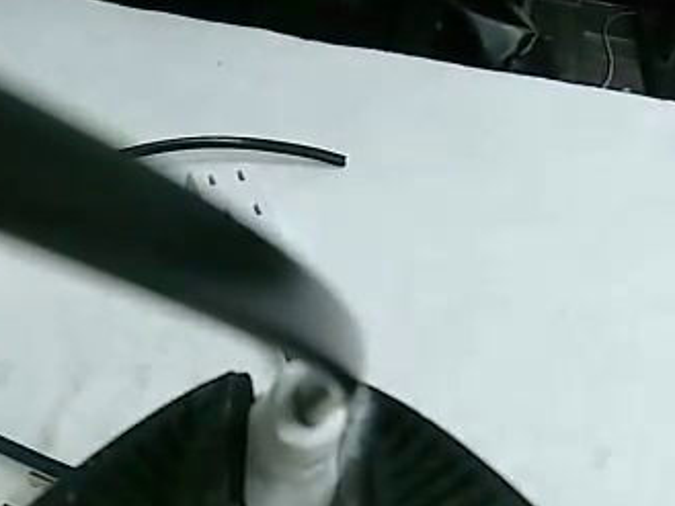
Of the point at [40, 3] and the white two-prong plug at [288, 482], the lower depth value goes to the white two-prong plug at [288, 482].
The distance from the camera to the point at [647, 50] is 1963 mm.
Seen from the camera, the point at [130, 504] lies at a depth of 107 mm.
